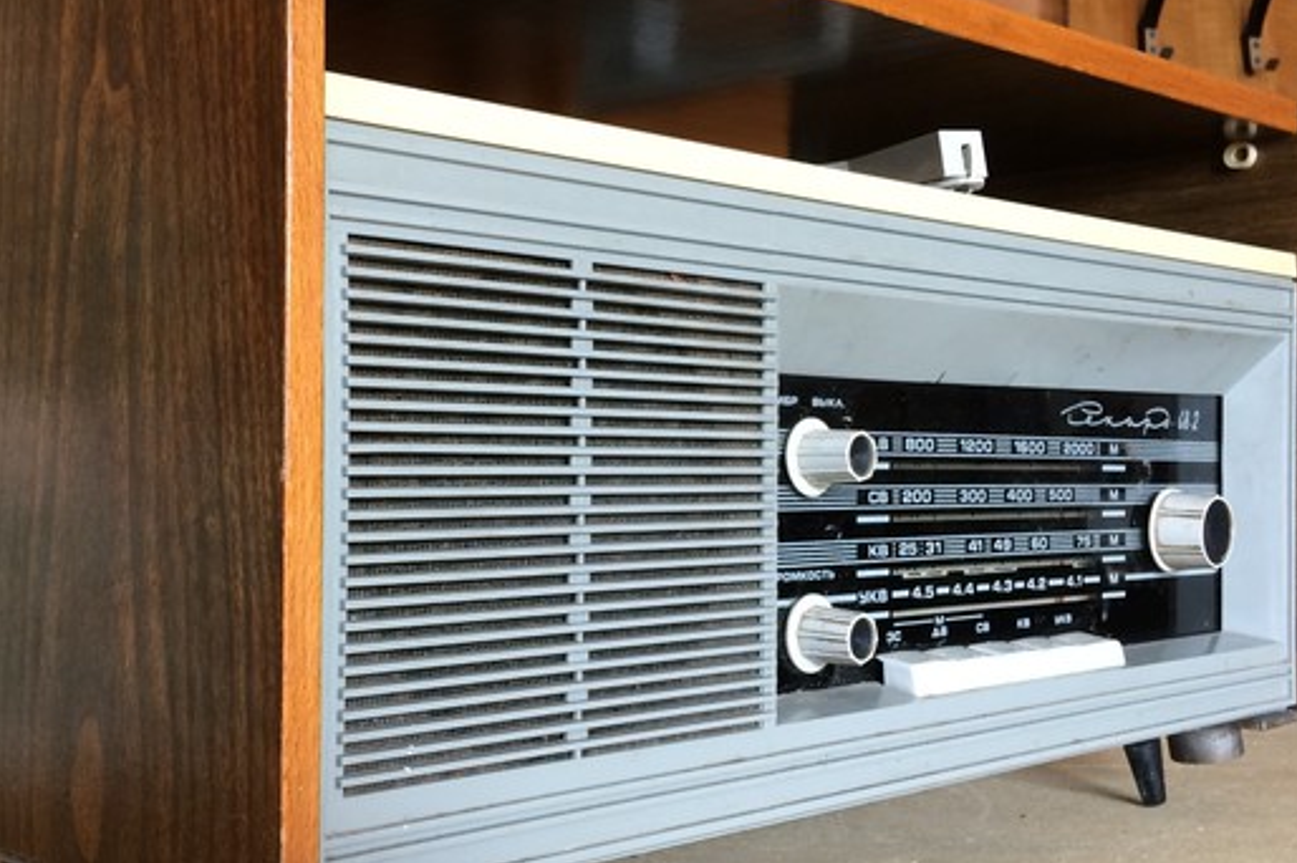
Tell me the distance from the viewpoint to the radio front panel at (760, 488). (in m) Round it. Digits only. 1.03
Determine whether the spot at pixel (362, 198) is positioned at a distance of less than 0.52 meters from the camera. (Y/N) N
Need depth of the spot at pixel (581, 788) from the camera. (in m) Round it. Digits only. 0.96
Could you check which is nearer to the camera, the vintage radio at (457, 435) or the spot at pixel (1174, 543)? vintage radio at (457, 435)
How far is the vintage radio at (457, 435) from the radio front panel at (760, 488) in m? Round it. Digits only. 0.17
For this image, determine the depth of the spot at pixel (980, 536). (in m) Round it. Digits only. 1.20
